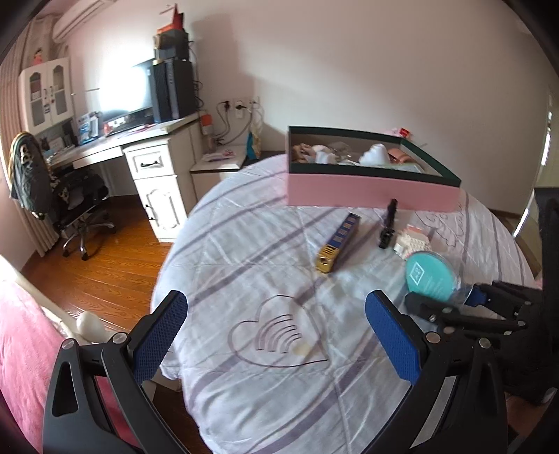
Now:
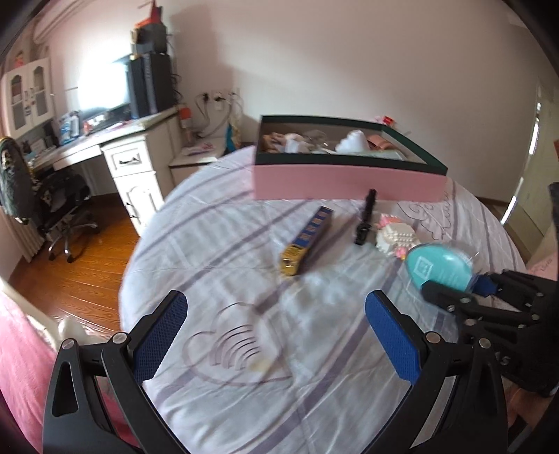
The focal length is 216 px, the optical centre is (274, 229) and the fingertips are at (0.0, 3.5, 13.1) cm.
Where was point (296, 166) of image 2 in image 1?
[325, 175]
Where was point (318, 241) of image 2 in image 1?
[347, 244]
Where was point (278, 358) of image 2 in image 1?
[317, 342]
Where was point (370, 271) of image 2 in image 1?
[393, 271]
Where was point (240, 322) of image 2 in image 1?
[282, 311]
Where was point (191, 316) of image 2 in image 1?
[235, 307]
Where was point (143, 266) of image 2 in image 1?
[183, 261]
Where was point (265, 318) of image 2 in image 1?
[304, 309]
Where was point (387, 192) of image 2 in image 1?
[406, 202]
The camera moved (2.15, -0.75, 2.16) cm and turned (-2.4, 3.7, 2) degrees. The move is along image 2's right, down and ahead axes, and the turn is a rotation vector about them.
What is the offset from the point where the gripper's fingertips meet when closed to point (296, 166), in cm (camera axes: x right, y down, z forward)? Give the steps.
Same point in image 1: (325, 175)
Lens distortion: too large to triangulate
Depth ≈ 23.5 cm
Right of the camera ≈ 2.5 cm
Down from the camera ≈ -7.2 cm
Offset = (right, down, depth) − fingertips = (2.5, -7.2, 23.5) − (0.0, 3.5, 13.1) = (2.5, -10.7, 10.4) cm
Would the fingertips close on that exact spot? no
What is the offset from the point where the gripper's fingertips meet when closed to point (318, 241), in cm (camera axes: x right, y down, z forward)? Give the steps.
Same point in image 1: (347, 244)
Lens distortion: too large to triangulate
Depth ≈ 20.2 cm
Right of the camera = (x − centre x) × depth ÷ focal length = (318 − 274) × 20.2 ÷ 216 = 4.1 cm
Down from the camera = (y − centre y) × depth ÷ focal length = (241 − 229) × 20.2 ÷ 216 = 1.1 cm
Offset = (right, down, depth) − fingertips = (4.1, 1.1, 20.2) − (0.0, 3.5, 13.1) = (4.1, -2.4, 7.1) cm
Would the fingertips close on that exact spot? no
